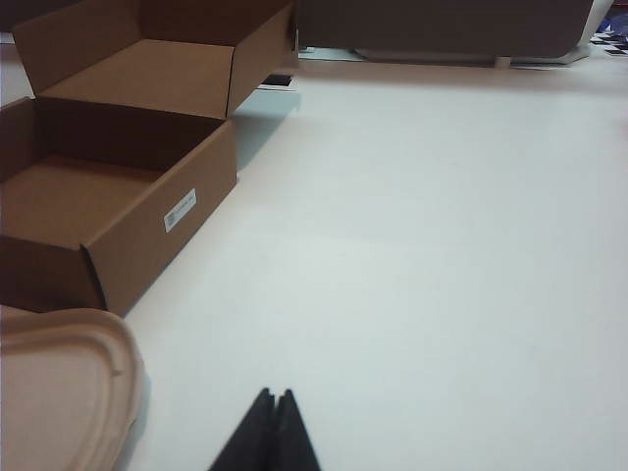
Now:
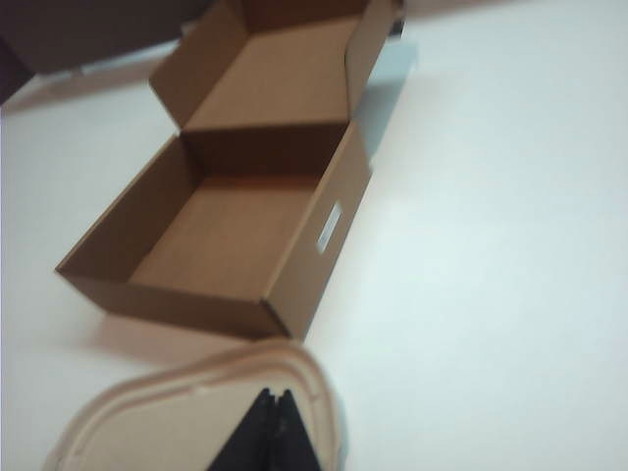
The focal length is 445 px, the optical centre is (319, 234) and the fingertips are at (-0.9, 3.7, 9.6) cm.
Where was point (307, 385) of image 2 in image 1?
[111, 360]
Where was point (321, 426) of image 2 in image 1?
[117, 402]
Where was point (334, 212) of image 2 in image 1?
[189, 197]
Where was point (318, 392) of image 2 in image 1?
[123, 367]
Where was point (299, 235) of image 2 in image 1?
[146, 197]
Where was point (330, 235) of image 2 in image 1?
[180, 217]
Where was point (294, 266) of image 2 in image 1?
[132, 229]
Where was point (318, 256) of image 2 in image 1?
[162, 232]
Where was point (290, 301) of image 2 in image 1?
[118, 270]
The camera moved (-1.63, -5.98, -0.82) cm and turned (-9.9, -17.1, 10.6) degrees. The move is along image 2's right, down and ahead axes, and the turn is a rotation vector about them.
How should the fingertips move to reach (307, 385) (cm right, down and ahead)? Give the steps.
In image 1: (111, 360)
Lens distortion: small
Corrected for the turn = (111, 360) rotated by (9.9, 17.1, -10.6) degrees = (277, 294)
Disparity in y = 294 - 385 = -91 px
Pixels from centre = 294 - 234 = 60 px
Depth = (focal length · move down - pixels from centre · move ahead) / disparity = (445 · (-5.98) - 60 · (-0.82)) / (-91) = (-2661.1 - (-49.2)) / (-91) = -2611.9 / (-91) = 28.7 cm
Right of the camera = (x - centre x) · depth / focal length = (307 - 319) · 28.7 / 445 = -0.8 cm
Down from the camera = (y - centre y) · depth / focal length = (385 - 234) · 28.7 / 445 = 9.7 cm
From the fingertips = (right, down, depth) - fingertips = (-0.8, 9.7, 28.7) - (-0.9, 3.7, 9.6) = (0.1, 6.0, 19.1) cm
Between the fingers? no
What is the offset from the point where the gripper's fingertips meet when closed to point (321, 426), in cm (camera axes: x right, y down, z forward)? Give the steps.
In image 1: (117, 402)
Lens distortion: small
Corrected for the turn = (117, 402) rotated by (9.9, 17.1, -10.6) degrees = (290, 328)
Disparity in y = 328 - 426 = -98 px
Pixels from centre = 328 - 234 = 94 px
Depth = (focal length · move down - pixels from centre · move ahead) / disparity = (445 · (-5.98) - 94 · (-0.82)) / (-98) = (-2661.1 - (-77.08)) / (-98) = -2584.02 / (-98) = 26.4 cm
Right of the camera = (x - centre x) · depth / focal length = (321 - 319) · 26.4 / 445 = 0.1 cm
Down from the camera = (y - centre y) · depth / focal length = (426 - 234) · 26.4 / 445 = 11.4 cm
From the fingertips = (right, down, depth) - fingertips = (0.1, 11.4, 26.4) - (-0.9, 3.7, 9.6) = (1.0, 7.7, 16.8) cm
Between the fingers? no
